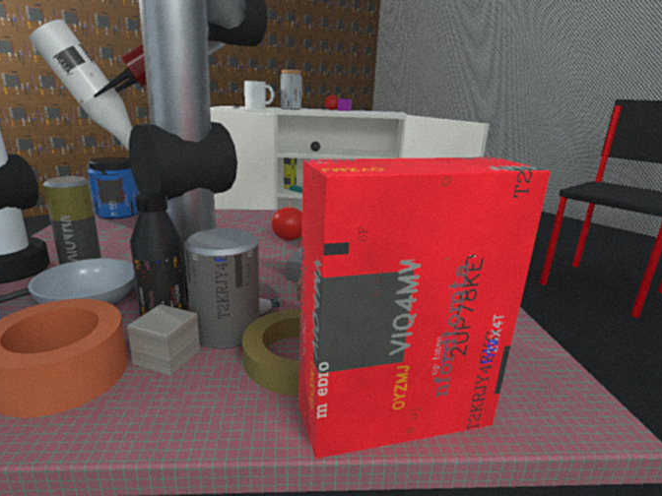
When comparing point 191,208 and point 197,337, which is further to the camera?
point 191,208

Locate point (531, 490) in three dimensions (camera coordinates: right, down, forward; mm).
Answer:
(463, 563, 1000)

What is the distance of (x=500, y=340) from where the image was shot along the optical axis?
0.32 meters

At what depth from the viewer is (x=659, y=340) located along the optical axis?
165.9 centimetres

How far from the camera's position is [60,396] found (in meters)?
0.33

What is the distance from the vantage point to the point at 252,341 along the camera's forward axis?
1.333 feet

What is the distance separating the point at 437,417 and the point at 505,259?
0.440 ft

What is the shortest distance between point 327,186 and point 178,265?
0.26 metres

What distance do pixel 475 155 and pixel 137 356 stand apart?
110.3cm

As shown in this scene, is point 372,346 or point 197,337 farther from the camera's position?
point 197,337

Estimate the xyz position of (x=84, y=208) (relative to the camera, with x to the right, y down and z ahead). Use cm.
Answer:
(-32.6, -5.3, 54.2)

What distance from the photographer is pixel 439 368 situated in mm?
312

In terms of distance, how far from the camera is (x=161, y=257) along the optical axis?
416mm

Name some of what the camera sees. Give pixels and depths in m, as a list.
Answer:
- box (410, 294): 0.281 m
- can (223, 284): 0.403 m
- cube (164, 339): 0.373 m

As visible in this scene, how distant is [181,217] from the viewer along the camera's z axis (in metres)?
0.50

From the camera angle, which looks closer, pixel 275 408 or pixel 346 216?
pixel 346 216

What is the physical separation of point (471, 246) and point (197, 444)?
247 mm

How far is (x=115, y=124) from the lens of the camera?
0.69 metres
